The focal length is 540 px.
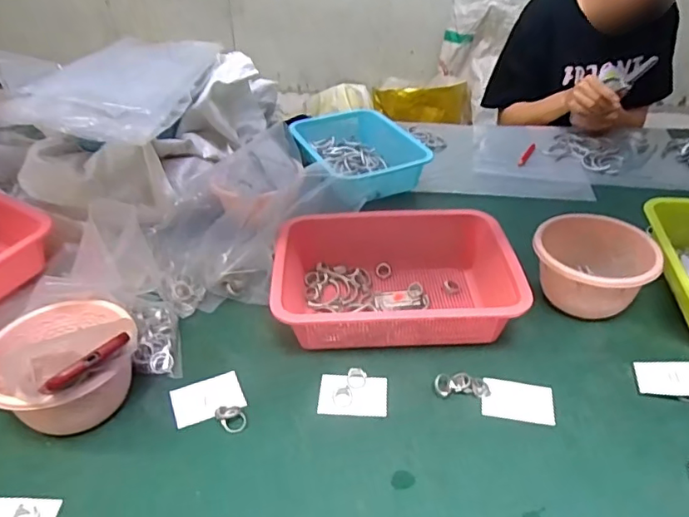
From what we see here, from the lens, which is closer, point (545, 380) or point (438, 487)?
point (438, 487)

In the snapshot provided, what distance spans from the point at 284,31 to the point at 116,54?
122.7 centimetres

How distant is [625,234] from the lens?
71.4 cm

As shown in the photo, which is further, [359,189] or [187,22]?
[187,22]

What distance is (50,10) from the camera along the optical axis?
1990mm

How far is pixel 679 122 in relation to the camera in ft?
6.916

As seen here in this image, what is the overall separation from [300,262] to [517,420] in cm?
35.7

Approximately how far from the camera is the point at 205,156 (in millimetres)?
916

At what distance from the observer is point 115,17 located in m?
2.094

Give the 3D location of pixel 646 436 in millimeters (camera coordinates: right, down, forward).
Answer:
(311, 184, 556)

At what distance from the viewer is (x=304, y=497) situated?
523 mm

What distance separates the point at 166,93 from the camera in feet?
2.814

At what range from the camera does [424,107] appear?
168.7cm

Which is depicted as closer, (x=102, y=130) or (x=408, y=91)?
(x=102, y=130)

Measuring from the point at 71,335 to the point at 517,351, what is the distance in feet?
1.735

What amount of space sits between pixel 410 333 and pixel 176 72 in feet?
1.985

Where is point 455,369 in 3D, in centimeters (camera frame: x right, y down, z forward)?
(13.1, 13.1, 63.5)

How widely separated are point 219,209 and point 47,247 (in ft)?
0.817

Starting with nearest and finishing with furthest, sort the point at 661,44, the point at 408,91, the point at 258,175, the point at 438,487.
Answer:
the point at 438,487 → the point at 258,175 → the point at 661,44 → the point at 408,91

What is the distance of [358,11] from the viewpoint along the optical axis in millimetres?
2067

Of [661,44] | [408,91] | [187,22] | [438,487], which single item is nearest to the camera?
[438,487]

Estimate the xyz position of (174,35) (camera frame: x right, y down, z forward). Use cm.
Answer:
(-69.2, -90.9, 219.0)

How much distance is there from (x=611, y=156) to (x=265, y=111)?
2.283 feet
